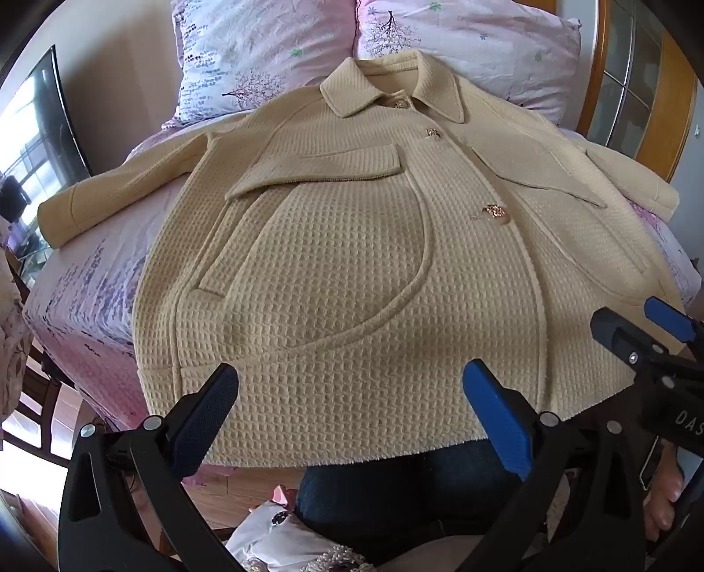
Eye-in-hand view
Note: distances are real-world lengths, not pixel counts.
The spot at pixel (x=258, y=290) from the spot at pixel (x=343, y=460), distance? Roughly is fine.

0.11 m

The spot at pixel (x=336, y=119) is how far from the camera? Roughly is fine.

0.33 m

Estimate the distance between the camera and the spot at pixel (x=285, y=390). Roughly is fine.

0.13 m

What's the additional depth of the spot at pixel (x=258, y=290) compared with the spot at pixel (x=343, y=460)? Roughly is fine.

0.03 m

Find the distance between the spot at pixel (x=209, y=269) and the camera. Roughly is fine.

0.17 m

